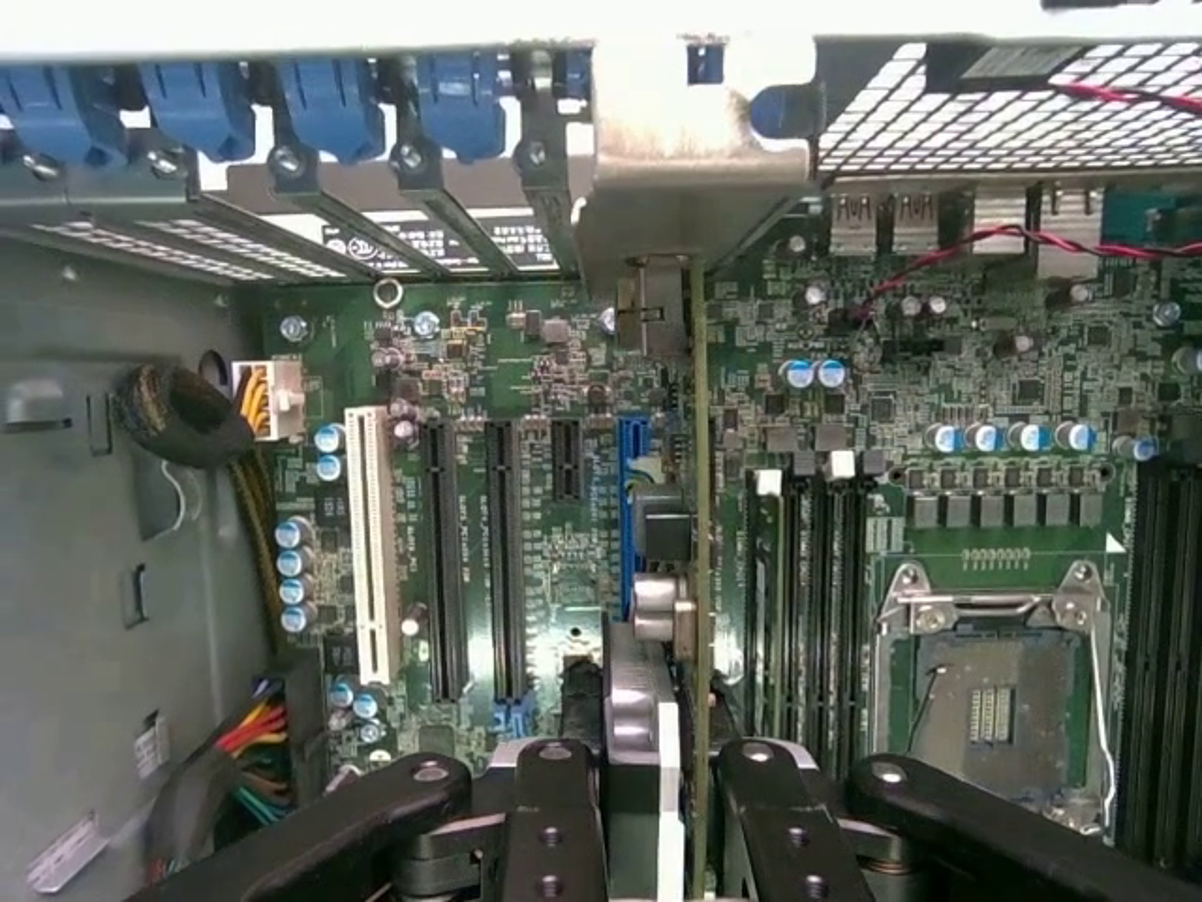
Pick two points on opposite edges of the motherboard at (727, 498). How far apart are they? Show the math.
Physical size ≈ 27.6 cm
Opposite edges: (270, 458), (1133, 534)
Size in pixels = √((1133 - 270)² + (534 - 458)²) = 866 px
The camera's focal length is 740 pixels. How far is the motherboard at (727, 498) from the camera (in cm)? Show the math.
Depth = focal length · physical size / size in pixels = 740 · 27.6 / 866 = 23.6 cm
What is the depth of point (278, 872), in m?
0.08
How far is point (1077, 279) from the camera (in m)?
0.20
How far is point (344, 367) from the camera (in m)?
0.23
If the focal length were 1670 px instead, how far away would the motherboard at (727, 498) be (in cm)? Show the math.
Depth = focal length · physical size / size in pixels = 1670 · 27.6 / 866 = 53.2 cm
